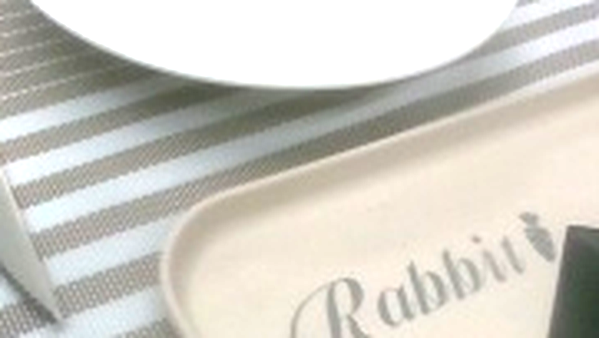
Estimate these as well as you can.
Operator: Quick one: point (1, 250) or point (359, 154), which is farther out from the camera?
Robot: Point (359, 154).
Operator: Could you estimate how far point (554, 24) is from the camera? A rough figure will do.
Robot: 0.35 meters.
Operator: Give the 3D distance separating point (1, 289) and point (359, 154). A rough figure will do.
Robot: 0.12 meters.
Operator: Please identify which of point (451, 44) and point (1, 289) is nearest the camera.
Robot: Point (1, 289).
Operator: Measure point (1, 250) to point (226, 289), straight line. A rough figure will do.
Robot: 0.07 meters.
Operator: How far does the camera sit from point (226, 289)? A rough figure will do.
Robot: 0.21 meters.
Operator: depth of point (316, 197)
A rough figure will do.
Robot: 0.24 meters.
